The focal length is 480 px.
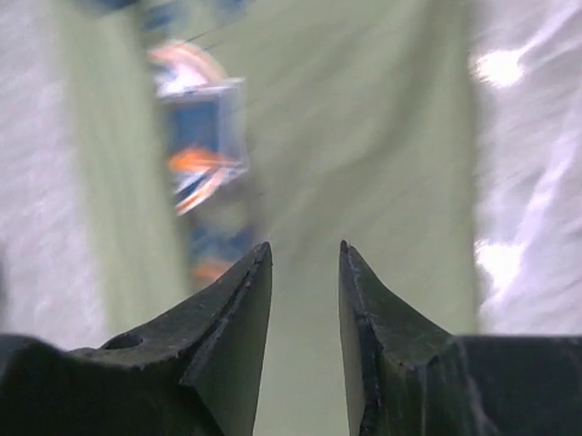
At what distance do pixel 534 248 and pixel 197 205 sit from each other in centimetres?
23.4

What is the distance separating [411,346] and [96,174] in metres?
0.414

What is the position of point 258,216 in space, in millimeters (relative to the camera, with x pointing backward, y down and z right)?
(-328, -1, -22)

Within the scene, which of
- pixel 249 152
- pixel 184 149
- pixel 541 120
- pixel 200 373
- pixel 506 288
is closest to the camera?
pixel 200 373

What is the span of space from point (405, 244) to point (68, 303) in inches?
15.60

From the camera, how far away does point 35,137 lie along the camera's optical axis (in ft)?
1.588

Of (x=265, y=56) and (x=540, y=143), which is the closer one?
(x=540, y=143)

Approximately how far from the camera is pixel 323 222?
0.296m

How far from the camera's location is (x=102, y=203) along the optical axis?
0.439 metres

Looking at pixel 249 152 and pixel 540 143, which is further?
pixel 249 152

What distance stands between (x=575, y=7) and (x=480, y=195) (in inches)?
3.69

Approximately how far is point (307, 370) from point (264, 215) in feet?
0.363

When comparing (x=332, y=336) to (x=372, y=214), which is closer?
(x=372, y=214)

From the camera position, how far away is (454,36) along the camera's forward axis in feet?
0.738

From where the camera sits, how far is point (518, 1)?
0.204 metres

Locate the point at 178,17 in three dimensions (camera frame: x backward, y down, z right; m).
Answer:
(-0.332, -0.141, -0.079)

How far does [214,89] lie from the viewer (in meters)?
0.327

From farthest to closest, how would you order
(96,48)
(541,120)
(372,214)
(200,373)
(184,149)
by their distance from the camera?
(96,48), (184,149), (372,214), (541,120), (200,373)

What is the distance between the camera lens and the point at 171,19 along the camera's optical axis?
33.7cm

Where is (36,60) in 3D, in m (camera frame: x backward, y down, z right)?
(-0.454, -0.149, -0.239)

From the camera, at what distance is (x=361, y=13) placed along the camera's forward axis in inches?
9.89

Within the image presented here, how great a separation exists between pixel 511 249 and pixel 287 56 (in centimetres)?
16.9

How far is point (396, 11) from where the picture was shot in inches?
9.43
